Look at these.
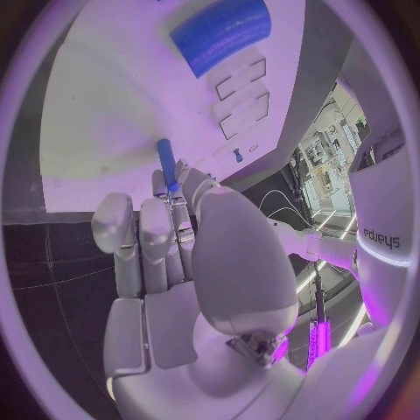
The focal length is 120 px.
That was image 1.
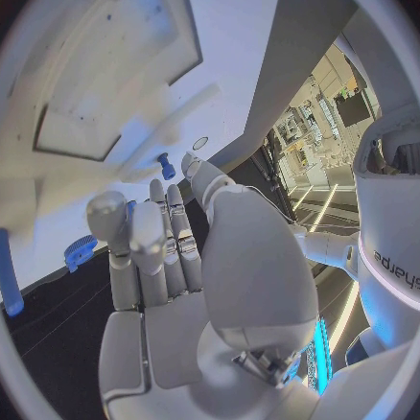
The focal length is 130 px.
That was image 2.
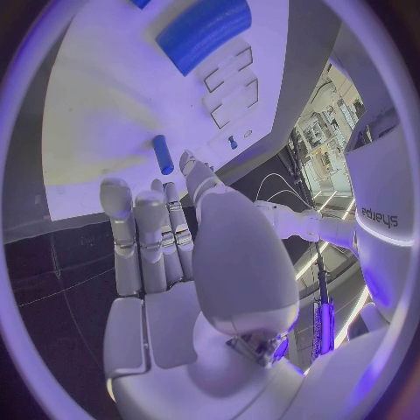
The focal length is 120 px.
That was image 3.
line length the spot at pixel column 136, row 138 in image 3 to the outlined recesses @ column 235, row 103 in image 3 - 132 millimetres
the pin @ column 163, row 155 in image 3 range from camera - 124 millimetres
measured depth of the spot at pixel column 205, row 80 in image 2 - 76 millimetres
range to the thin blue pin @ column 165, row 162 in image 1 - 122 millimetres
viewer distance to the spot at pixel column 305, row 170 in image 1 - 2421 millimetres
